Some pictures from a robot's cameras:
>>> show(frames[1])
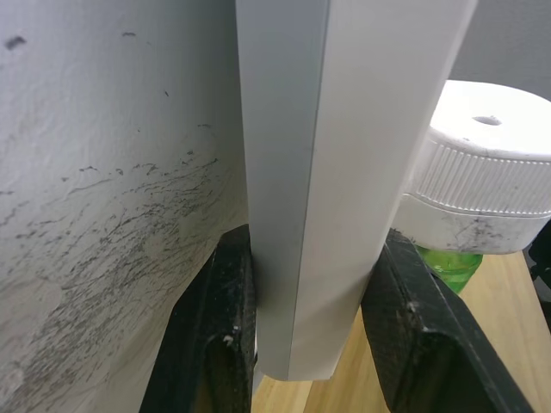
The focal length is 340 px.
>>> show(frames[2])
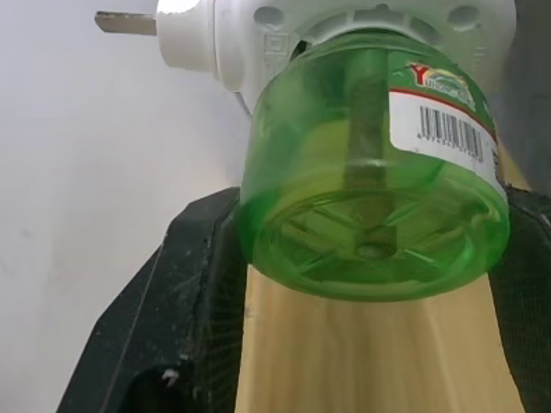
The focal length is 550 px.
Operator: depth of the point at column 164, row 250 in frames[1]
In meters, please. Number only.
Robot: 0.10
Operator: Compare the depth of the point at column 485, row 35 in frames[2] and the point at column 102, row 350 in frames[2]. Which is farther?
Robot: point at column 485, row 35 in frames[2]
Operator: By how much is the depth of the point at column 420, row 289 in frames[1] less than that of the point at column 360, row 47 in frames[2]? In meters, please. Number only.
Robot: 0.02
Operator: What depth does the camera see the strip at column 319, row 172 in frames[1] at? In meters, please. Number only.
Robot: 0.06
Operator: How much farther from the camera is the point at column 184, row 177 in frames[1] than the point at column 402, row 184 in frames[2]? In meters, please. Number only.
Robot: 0.02
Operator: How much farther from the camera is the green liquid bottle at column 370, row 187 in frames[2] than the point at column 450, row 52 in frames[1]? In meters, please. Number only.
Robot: 0.02
